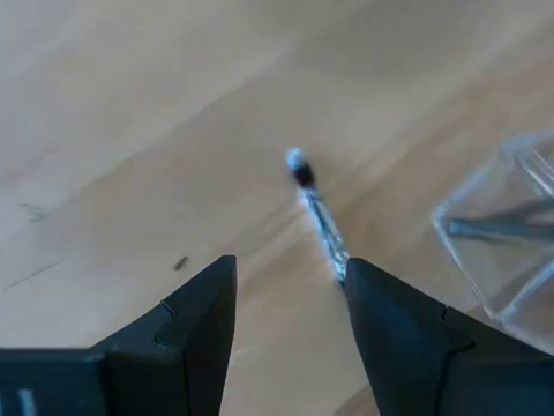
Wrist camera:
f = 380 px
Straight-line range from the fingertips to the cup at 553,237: 12 centimeters.
